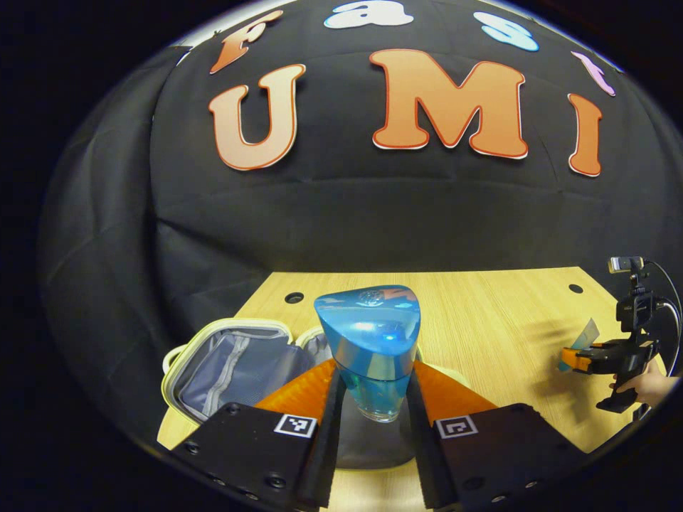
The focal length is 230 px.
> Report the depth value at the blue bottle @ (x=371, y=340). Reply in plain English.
I'd estimate 0.083m.
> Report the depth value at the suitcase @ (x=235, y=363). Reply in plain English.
I'd estimate 0.372m.
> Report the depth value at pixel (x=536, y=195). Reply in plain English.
I'd estimate 0.426m.
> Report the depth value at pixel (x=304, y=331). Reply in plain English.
I'd estimate 0.505m.
